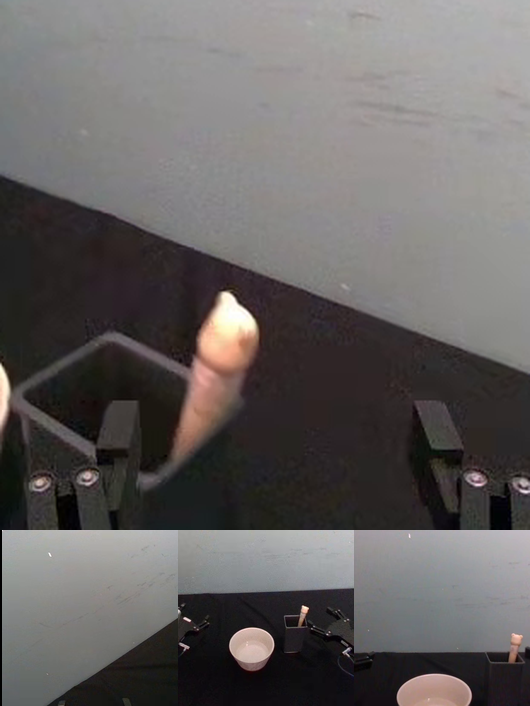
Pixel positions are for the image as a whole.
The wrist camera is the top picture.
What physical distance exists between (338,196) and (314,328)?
3.95 inches

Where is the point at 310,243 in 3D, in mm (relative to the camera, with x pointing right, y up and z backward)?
(37, 18, -539)

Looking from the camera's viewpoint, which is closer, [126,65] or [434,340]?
[434,340]

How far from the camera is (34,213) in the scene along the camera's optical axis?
2.097ft

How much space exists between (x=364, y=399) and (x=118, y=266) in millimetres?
238

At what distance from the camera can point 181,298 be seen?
520 mm

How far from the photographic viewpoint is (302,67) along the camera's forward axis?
0.485 meters

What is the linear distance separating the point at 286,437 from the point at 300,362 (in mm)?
72

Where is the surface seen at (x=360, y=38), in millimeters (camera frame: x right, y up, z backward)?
(66, 156, -453)

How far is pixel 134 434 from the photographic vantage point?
5.95 inches

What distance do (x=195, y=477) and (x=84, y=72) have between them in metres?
0.481

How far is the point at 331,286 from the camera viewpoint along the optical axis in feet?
1.786

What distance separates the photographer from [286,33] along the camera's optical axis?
0.481m

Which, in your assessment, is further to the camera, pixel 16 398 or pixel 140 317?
pixel 140 317

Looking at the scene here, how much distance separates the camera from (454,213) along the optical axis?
1.525 feet

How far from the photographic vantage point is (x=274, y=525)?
347mm

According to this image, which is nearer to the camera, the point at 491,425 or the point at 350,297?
the point at 491,425
